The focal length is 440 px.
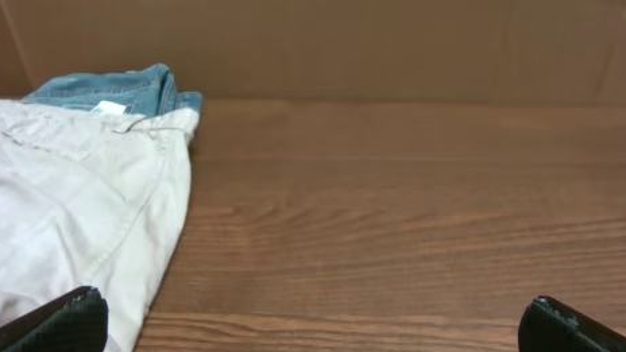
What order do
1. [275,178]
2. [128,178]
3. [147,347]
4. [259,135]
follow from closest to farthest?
[147,347], [128,178], [275,178], [259,135]

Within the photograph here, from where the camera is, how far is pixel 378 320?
1.003 feet

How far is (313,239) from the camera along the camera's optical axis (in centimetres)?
37.6

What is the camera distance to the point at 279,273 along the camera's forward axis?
0.343 meters

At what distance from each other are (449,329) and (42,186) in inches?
13.36

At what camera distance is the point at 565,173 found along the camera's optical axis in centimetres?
46.1

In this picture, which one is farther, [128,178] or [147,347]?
[128,178]

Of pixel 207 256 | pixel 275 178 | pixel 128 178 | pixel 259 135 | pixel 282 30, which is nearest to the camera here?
pixel 207 256

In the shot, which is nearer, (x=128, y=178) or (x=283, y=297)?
(x=283, y=297)

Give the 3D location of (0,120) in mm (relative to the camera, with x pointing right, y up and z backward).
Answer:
(-313, 55, -436)

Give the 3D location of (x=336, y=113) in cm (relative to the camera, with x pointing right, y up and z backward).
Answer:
(3.2, 8.3, -58.7)

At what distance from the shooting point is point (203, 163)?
1.575ft

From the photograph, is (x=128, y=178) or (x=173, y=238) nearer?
(x=173, y=238)

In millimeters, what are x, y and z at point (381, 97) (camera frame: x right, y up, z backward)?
(97, 112, -620)

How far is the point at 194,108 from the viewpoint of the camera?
57.5 centimetres

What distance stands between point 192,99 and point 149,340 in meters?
0.366

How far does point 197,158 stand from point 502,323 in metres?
0.343

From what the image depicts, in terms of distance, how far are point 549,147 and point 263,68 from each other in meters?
0.380

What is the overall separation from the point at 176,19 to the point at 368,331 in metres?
0.476

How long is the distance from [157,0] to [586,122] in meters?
0.585

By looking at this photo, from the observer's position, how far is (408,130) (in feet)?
1.797

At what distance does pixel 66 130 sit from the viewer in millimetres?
450

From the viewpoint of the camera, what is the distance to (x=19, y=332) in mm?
71
